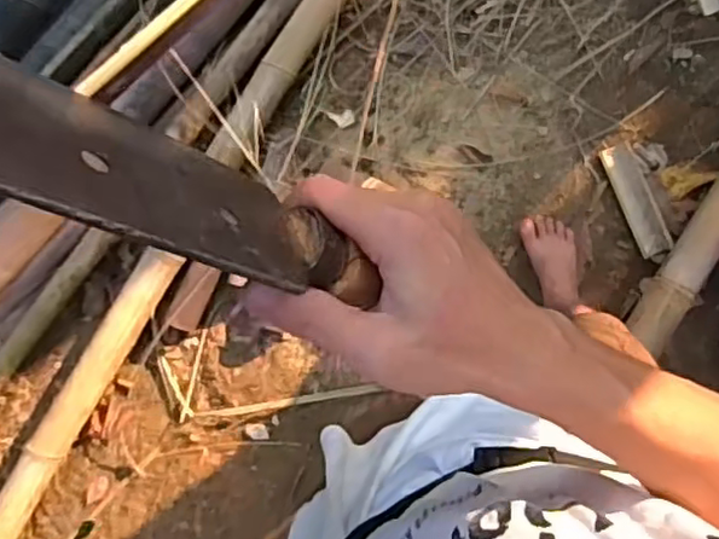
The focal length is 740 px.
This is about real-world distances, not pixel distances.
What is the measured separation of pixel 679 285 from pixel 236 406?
89.1 cm

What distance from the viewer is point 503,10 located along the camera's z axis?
144.2 cm

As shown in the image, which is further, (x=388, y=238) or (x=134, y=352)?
(x=134, y=352)

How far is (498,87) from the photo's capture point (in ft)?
4.79

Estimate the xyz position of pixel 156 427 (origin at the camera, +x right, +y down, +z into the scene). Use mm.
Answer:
(-362, 299, 1586)

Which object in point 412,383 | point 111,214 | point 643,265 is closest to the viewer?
point 111,214

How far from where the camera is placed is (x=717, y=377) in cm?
136.5

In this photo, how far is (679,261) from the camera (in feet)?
4.52

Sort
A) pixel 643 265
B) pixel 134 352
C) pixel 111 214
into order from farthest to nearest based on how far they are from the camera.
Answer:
1. pixel 134 352
2. pixel 643 265
3. pixel 111 214

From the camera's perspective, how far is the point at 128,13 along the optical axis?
4.912 feet

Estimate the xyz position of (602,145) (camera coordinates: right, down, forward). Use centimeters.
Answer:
(49.9, -25.6, 144.2)

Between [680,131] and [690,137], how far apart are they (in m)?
0.02

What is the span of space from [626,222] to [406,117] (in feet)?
1.61

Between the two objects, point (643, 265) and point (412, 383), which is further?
point (643, 265)

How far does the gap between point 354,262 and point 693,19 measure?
1382mm

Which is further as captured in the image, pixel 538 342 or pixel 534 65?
pixel 534 65

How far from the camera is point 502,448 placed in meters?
0.49

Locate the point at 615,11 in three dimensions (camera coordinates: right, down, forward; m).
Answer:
(0.524, -0.534, 1.425)

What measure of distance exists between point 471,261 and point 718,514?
177 millimetres

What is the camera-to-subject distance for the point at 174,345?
1.57m

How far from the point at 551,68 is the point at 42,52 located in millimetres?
941

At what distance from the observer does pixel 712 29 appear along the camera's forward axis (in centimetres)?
141.5

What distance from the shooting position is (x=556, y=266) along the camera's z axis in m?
1.43
